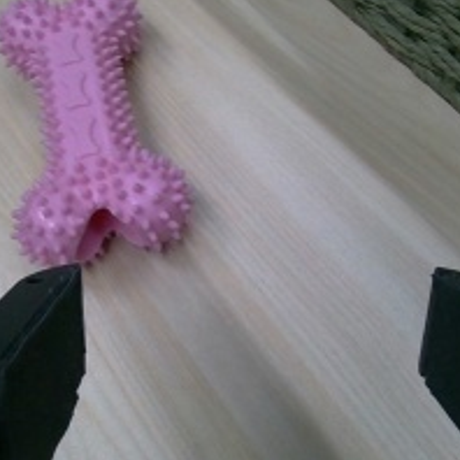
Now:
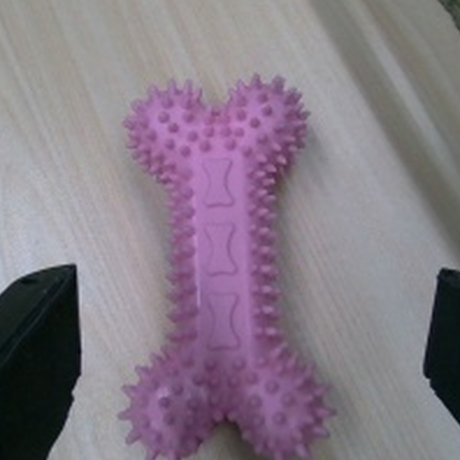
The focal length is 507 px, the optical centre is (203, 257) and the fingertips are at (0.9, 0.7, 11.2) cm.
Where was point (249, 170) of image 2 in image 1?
[93, 37]
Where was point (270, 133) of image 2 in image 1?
[105, 10]
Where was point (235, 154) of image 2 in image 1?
[80, 29]
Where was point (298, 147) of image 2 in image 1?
[133, 22]
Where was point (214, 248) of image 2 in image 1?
[71, 91]
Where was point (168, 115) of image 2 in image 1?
[21, 12]
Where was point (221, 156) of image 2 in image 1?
[69, 32]
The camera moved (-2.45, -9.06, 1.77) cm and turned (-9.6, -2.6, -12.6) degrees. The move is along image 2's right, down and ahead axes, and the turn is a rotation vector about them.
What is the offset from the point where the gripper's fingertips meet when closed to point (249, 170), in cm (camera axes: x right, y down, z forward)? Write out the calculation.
Match in image 1: (93, 37)
Lens distortion: small
With the camera's turn undone = (93, 37) rotated by (9.6, 2.6, 12.6) degrees = (172, -89)
Shift in y = -89 - 170 = -259 px
Pixels from centre = -89 - 257 = -346 px
Depth = (focal length · move down - pixels from centre · move ahead) / shift = (507 · (-9.06) - (-346) · 1.77) / (-259) = (-4593.42 - (-612.42)) / (-259) = -3981 / (-259) = 15.4 cm
Right of the camera = (x - centre x) · depth / focal length = (249 - 203) · 15.4 / 507 = 1.4 cm
Down from the camera = (y - centre y) · depth / focal length = (170 - 257) · 15.4 / 507 = -2.6 cm
From the fingertips = (right, down, depth) - fingertips = (1.4, -2.6, 15.4) - (0.9, 0.7, 11.2) = (0.5, -3.3, 4.2) cm
Between the fingers? no
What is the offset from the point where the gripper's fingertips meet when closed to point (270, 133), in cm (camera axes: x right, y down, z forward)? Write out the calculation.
Match in image 1: (105, 10)
Lens distortion: small
With the camera's turn undone = (105, 10) rotated by (9.6, 2.6, 12.6) degrees = (191, -118)
Shift in y = -118 - 133 = -251 px
Pixels from centre = -118 - 257 = -375 px
Depth = (focal length · move down - pixels from centre · move ahead) / shift = (507 · (-9.06) - (-375) · 1.77) / (-251) = (-4593.42 - (-663.75)) / (-251) = -3929.67 / (-251) = 15.7 cm
Right of the camera = (x - centre x) · depth / focal length = (270 - 203) · 15.7 / 507 = 2.1 cm
Down from the camera = (y - centre y) · depth / focal length = (133 - 257) · 15.7 / 507 = -3.8 cm
From the fingertips = (right, down, depth) - fingertips = (2.1, -3.8, 15.7) - (0.9, 0.7, 11.2) = (1.2, -4.5, 4.5) cm
Between the fingers? no
